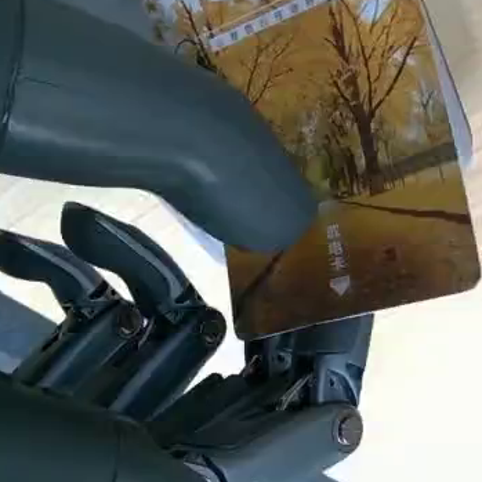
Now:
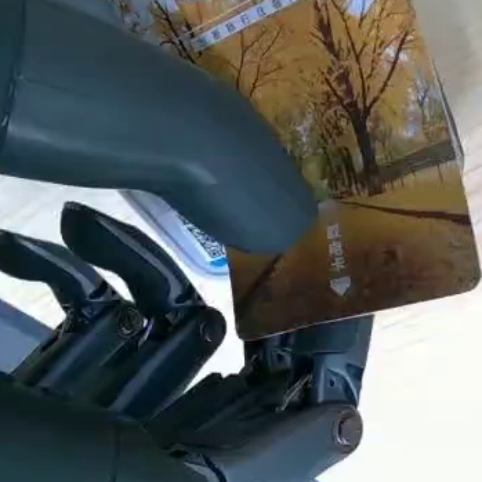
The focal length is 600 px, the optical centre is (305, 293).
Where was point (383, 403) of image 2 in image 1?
[389, 392]
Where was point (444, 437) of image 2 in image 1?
[449, 423]
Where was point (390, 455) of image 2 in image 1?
[397, 444]
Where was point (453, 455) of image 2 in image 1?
[458, 441]
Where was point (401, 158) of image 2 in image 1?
moved
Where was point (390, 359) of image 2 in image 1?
[396, 346]
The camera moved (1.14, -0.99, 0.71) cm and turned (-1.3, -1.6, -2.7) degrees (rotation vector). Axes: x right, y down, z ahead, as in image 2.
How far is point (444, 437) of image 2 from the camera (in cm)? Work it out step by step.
Same point in image 1: (449, 423)
Lens distortion: small
With the camera's turn undone = (449, 423) rotated by (1.3, 1.6, 2.7) degrees = (460, 417)
Shift in y = 417 - 437 = -20 px
Pixels from centre = 417 - 293 = 124 px
Depth = (focal length * move down - pixels from centre * move ahead) / shift = (600 * (-0.99) - 124 * 0.71) / (-20) = (-594 - 88.04) / (-20) = -682.04 / (-20) = 34.1 cm
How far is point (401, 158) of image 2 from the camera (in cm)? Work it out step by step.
Same point in image 1: it moved, so can't triangulate
Depth: about 12.5 cm
